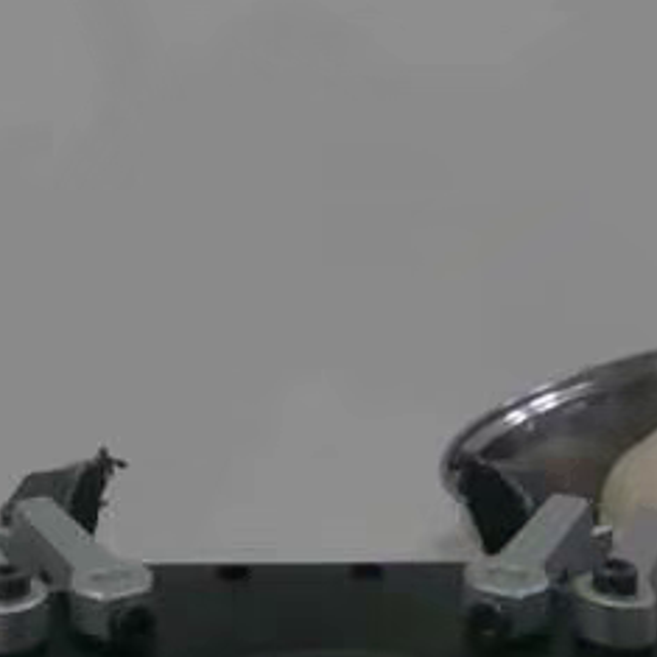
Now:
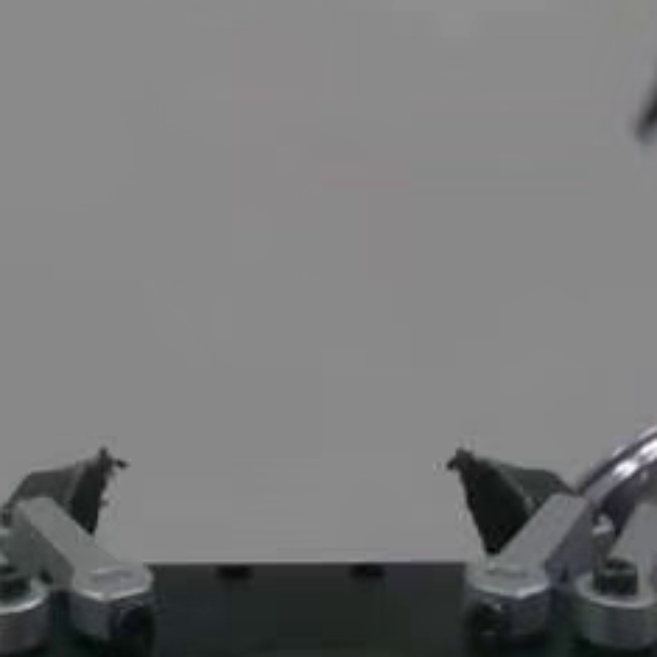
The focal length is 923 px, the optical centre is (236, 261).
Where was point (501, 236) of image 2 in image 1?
[435, 199]
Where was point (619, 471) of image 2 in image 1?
[509, 418]
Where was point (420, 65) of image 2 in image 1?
[379, 26]
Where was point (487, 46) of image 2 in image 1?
[444, 16]
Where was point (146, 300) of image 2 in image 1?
[91, 221]
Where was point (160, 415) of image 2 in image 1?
[93, 332]
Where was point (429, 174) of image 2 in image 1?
[374, 132]
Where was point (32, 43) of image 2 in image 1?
out of view
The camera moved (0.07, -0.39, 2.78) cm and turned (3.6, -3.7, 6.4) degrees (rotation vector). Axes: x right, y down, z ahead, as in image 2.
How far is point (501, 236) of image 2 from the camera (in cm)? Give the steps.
Same point in image 1: (435, 199)
Lens distortion: small
Corrected for the turn = (435, 199) rotated by (-3.6, 3.7, -6.4) degrees = (492, 231)
Parallax in x = 492 − 501 = -9 px, too small to triangulate
Depth by eye ≈ 64.5 cm
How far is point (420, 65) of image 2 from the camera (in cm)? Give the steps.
Same point in image 1: (379, 26)
Lens distortion: small
Corrected for the turn = (379, 26) rotated by (-3.6, 3.7, -6.4) degrees = (414, 67)
Parallax in x = 414 − 420 = -6 px, too small to triangulate
Depth by eye ≈ 64.7 cm
